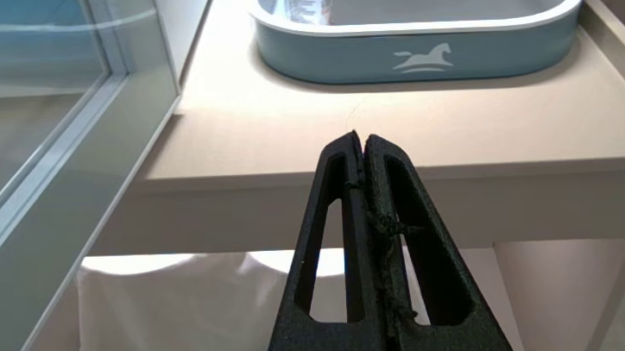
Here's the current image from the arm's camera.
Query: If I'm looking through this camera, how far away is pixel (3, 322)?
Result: 29.1 cm
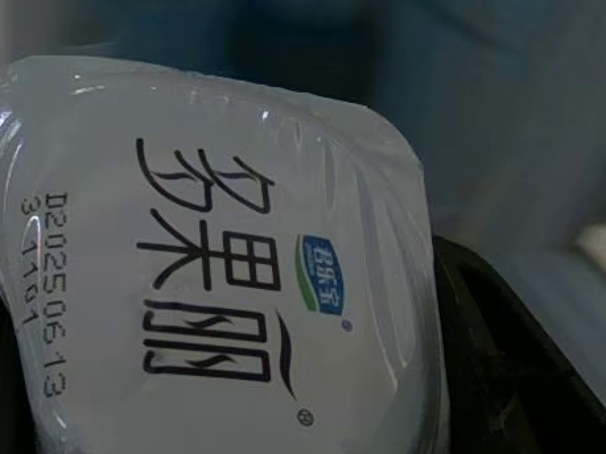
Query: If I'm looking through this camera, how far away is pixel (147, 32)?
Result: 66.7 cm
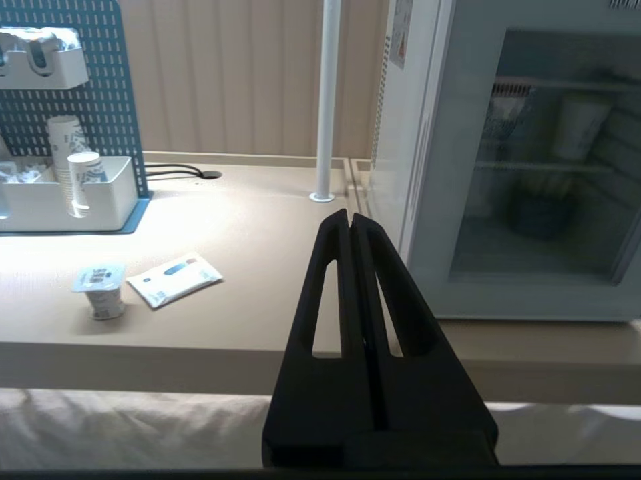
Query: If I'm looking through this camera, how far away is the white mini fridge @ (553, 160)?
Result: 71.6 cm
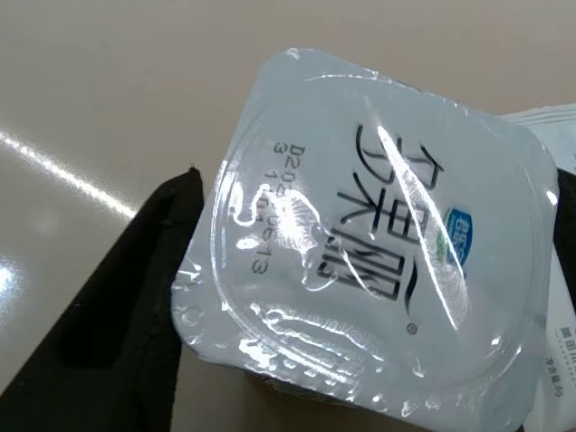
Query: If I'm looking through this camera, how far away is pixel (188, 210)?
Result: 10.5 cm
